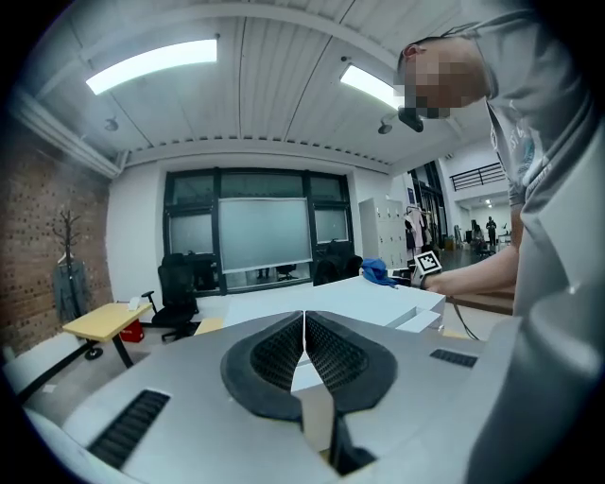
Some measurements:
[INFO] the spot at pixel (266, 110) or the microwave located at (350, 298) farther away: The spot at pixel (266, 110).
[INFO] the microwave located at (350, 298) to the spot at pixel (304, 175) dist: 2.87 m.
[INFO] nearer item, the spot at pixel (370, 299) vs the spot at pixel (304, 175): The spot at pixel (370, 299).
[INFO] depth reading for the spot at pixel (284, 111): 1.51 m.
